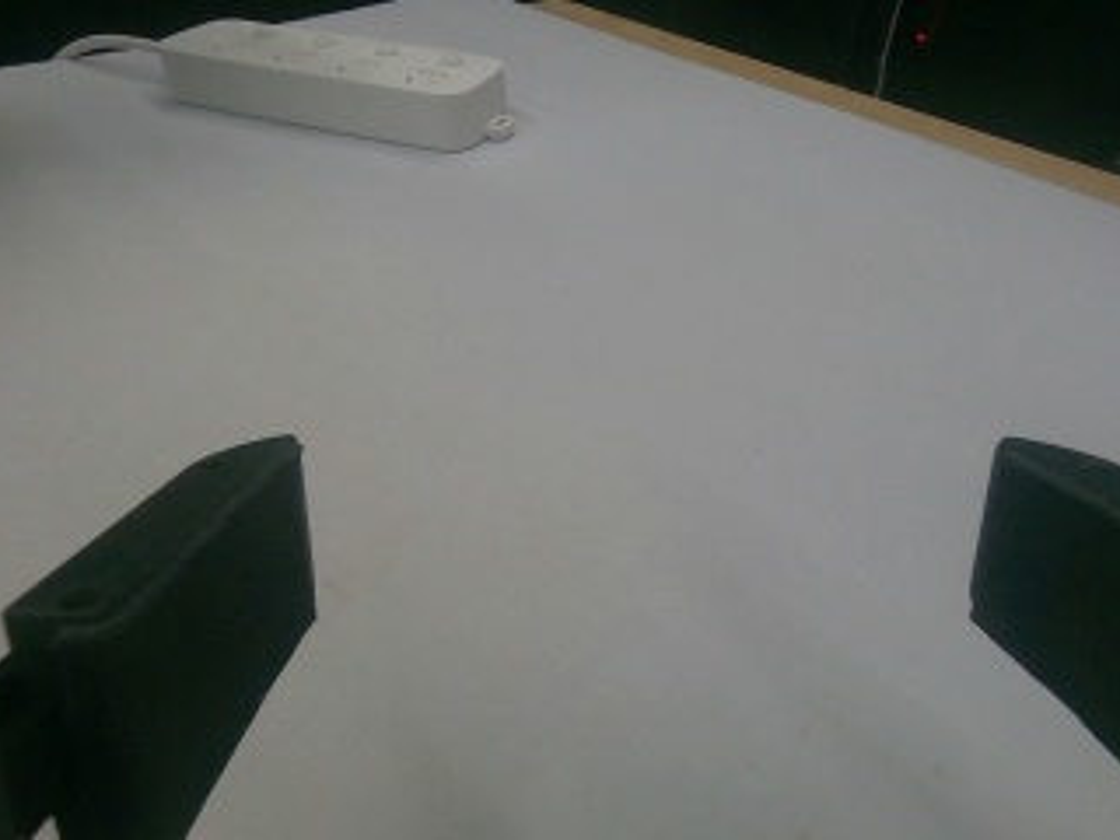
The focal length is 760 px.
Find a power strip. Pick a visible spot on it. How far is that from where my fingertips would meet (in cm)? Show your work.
Where the fingertips would meet: at (615, 463), depth ≈ 11.2 cm
Power strip: at (337, 71), depth ≈ 41.1 cm
Forward = object depth - fingertip depth = 41.1 - 11.2 = 29.9 cm
Right of the fingertips ≈ -12.7 cm
Down from the fingertips ≈ -19.5 cm
Total distance = √(forward² + right² + down²) = √(29.9² + (-12.7)² + (-19.5)²) = 37.9 cm
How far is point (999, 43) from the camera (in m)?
1.588
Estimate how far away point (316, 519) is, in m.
0.217
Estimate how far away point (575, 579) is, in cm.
20.4
